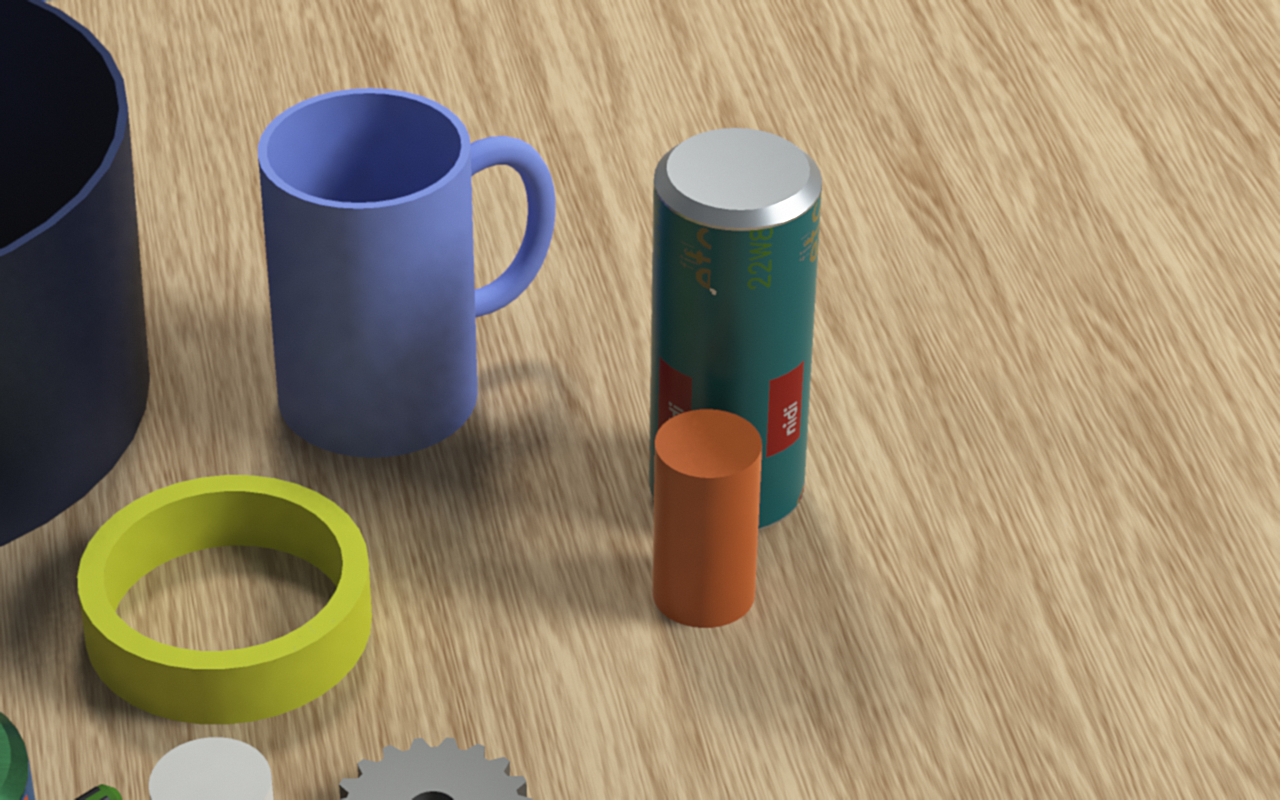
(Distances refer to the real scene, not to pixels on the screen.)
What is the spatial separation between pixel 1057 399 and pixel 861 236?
0.12 m

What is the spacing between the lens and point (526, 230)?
3.574 feet

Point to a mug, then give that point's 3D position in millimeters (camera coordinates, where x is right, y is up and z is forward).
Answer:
[383, 265], at (-84, 44, 1016)

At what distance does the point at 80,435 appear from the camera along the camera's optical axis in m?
1.03

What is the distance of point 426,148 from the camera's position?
1.06 metres

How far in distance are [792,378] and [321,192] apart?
187mm

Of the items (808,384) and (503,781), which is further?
(808,384)

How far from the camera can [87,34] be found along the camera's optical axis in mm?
1062

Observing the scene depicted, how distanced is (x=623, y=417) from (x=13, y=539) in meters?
0.21

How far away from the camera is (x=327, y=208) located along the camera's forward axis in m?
1.00

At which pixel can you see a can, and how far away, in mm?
(737, 295), 969 mm

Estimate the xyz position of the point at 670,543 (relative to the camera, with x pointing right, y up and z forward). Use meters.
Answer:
(0.010, -0.046, 0.985)

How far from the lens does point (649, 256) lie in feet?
3.80

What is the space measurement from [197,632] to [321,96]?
7.44 inches

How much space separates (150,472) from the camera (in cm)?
106.0

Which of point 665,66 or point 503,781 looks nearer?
point 503,781

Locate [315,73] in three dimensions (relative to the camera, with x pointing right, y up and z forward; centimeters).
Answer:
(-13.2, 13.2, 125.4)

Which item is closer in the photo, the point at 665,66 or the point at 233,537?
the point at 233,537

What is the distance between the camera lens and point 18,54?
3.599 feet
